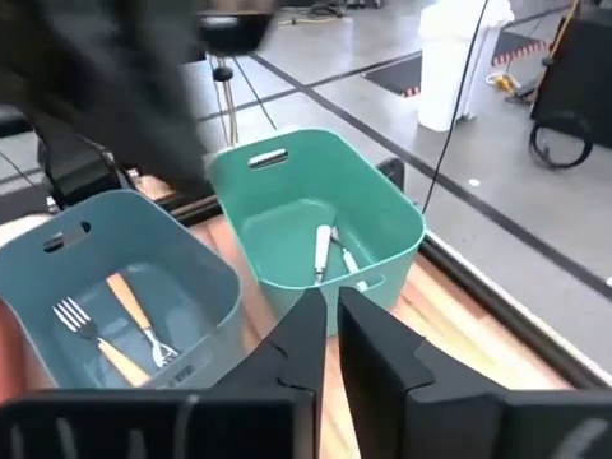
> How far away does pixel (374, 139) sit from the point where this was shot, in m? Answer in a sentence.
From where the picture was taken, pixel (374, 139) is about 2.371 metres away.
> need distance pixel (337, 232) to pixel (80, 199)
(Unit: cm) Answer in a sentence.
The Euclidean distance from pixel (337, 232) to pixel (80, 199) measures 34.5 centimetres.
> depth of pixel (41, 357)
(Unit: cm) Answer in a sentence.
The camera is separated from pixel (41, 357) by 38.0 centimetres.
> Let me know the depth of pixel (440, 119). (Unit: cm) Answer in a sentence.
Pixel (440, 119) lies at roughly 234.2 centimetres from the camera.
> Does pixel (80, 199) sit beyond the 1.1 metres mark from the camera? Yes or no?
No.
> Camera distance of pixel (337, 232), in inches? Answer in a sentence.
Along the camera's viewing axis, pixel (337, 232) is 23.3 inches out.
